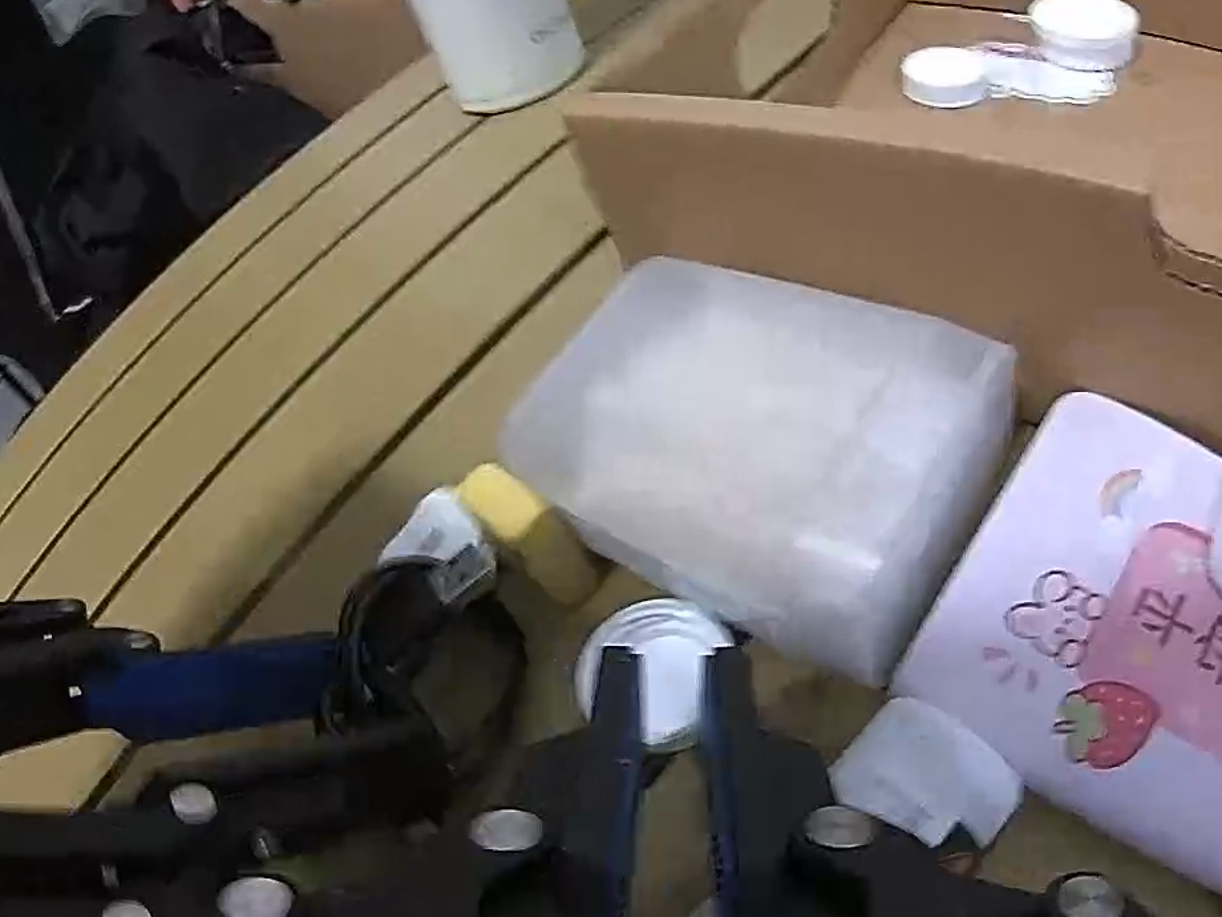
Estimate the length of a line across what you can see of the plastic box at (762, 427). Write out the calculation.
Actual size ≈ 8.4 cm
Edges: (582, 329), (967, 539)
Size in pixels = sqrt((967 - 582)^2 + (539 - 329)^2) = 439 px
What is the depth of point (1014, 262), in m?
0.124
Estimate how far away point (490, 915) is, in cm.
6.8
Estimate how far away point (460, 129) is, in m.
0.329
